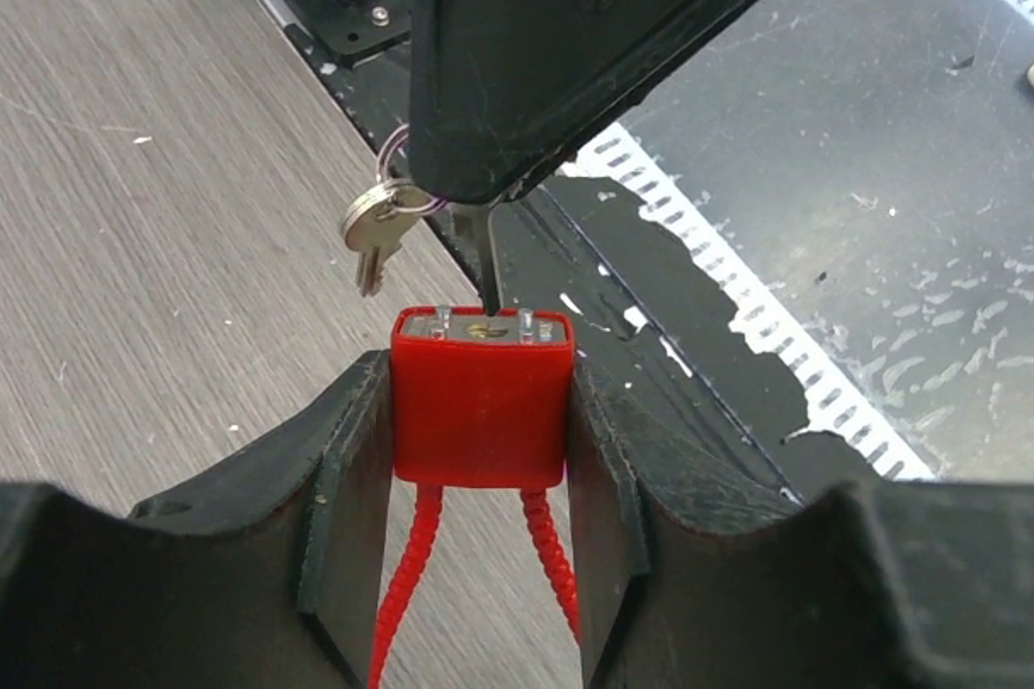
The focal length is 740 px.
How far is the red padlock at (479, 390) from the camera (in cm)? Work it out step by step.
True size ≈ 3.3 cm
Edges: (476, 488), (483, 313)
Apparent size = √((483 - 476)² + (488 - 313)²) = 175 px
Depth = focal length · true size / apparent size = 740 · 3.3 / 175 = 14.0 cm
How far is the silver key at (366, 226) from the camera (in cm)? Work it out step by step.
True size ≈ 1.1 cm
Edges: (345, 214), (400, 245)
Apparent size = √((400 - 345)² + (245 - 214)²) = 63 px
Depth = focal length · true size / apparent size = 740 · 1.1 / 63 = 12.9 cm
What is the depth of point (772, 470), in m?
0.344
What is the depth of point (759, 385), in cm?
36.0
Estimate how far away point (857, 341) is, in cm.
38.1
